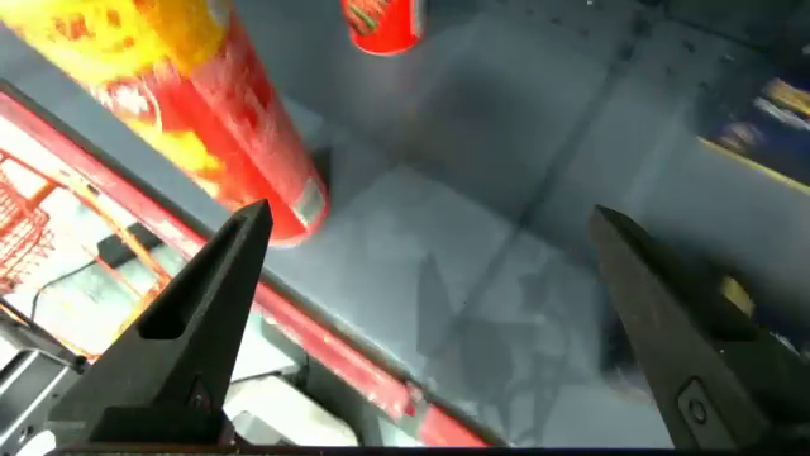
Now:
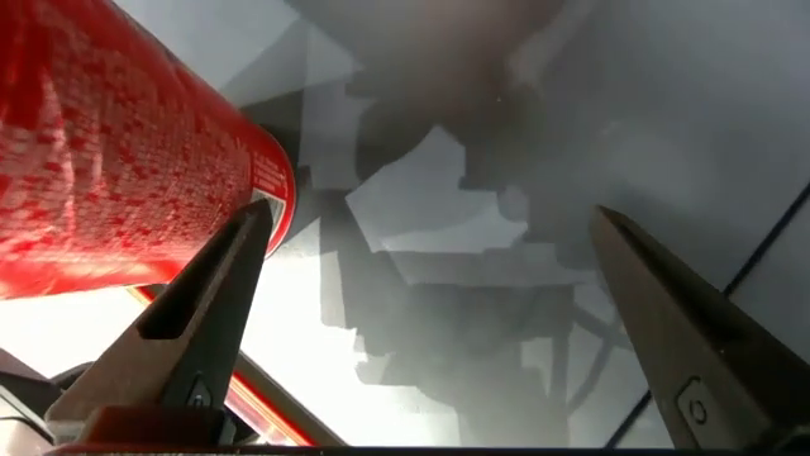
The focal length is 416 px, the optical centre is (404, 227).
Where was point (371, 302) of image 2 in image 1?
[341, 238]
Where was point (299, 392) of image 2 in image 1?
[301, 291]
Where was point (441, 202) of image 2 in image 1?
[379, 181]
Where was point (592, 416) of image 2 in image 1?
[480, 289]
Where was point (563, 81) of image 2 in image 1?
[444, 114]
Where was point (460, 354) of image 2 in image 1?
[395, 261]
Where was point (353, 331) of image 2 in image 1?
[332, 255]
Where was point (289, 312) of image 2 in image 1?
[294, 248]
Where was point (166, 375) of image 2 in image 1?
on the gripper
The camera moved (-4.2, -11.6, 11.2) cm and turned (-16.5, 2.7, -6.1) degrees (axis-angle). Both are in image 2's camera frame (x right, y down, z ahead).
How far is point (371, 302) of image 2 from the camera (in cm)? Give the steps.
Same point in image 1: (341, 238)
Lens distortion: small
With the camera's turn undone = (341, 238) rotated by (16.5, -2.7, 6.1) degrees = (324, 107)
Parallax in y = 107 - 302 = -195 px
Pixels from centre = 107 - 227 = -120 px
Depth = (focal length * move down - pixels from centre * move ahead) / parallax = (416 * (-11.6) - (-120) * 11.2) / (-195) = (-4825.6 - (-1344)) / (-195) = -3481.6 / (-195) = 17.9 cm
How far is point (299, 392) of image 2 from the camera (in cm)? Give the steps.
Same point in image 1: (301, 291)
Lens distortion: small
With the camera's turn undone = (301, 291) rotated by (16.5, -2.7, 6.1) degrees = (280, 158)
Parallax in y = 158 - 392 = -234 px
Pixels from centre = 158 - 227 = -69 px
Depth = (focal length * move down - pixels from centre * move ahead) / parallax = (416 * (-11.6) - (-69) * 11.2) / (-234) = (-4825.6 - (-772.8)) / (-234) = -4052.8 / (-234) = 17.3 cm
